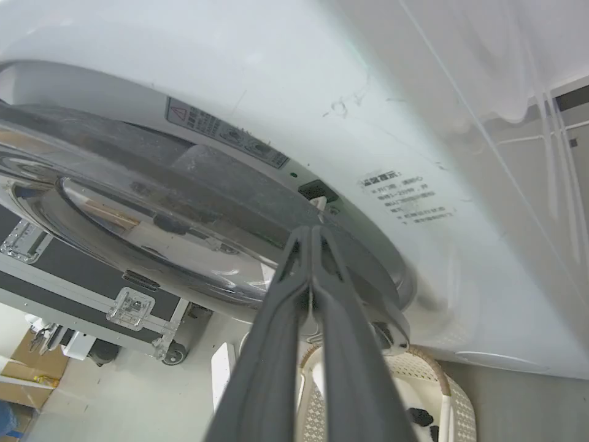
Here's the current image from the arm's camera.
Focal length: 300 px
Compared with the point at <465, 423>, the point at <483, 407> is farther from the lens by nine centimetres.
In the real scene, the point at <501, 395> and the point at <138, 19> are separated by sixty-one centimetres, point to point.
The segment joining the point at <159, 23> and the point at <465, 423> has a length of fifty centimetres.
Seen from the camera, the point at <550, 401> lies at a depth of forty centimetres.
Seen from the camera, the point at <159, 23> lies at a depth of ten centimetres.
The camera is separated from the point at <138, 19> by eleven centimetres.
